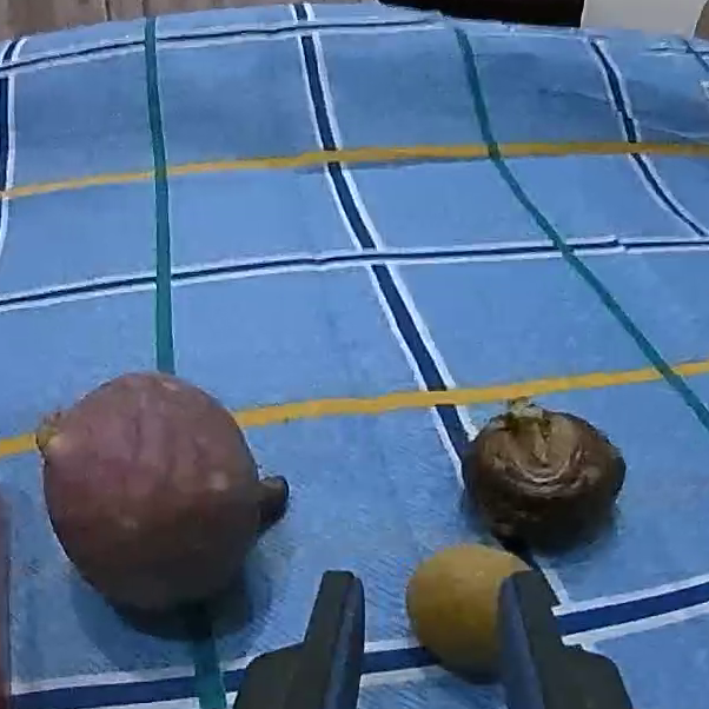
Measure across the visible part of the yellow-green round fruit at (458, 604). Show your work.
Actual span ≈ 2.6 cm
Edge pixels: (441, 662), (476, 545)
Span in the image = sqrt((476 - 441)^2 + (662 - 545)^2) = 122 px
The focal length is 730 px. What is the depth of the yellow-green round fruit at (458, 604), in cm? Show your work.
Distance = focal length * actual span / span in the image = 730 * 2.6 / 122 = 15.6 cm
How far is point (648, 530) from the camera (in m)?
0.181
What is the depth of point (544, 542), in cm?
17.5
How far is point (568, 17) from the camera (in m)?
1.835
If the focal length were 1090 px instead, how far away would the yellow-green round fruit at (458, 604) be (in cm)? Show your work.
Distance = focal length * actual span / span in the image = 1090 * 2.6 / 122 = 23.2 cm
